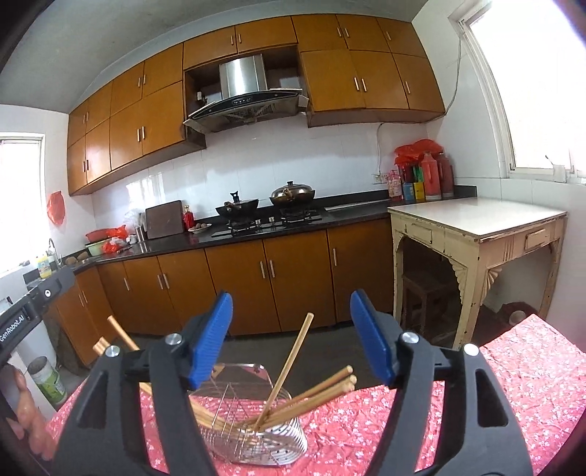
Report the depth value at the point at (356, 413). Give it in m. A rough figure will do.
Close to 0.28 m.
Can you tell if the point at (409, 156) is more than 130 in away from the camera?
No.
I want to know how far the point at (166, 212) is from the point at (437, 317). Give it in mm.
The distance is about 2246 mm.
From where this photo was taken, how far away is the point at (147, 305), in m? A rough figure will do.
Maybe 1.43 m.
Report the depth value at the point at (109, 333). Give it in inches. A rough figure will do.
Looks like 53 in.
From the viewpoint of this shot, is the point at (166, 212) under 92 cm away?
No.
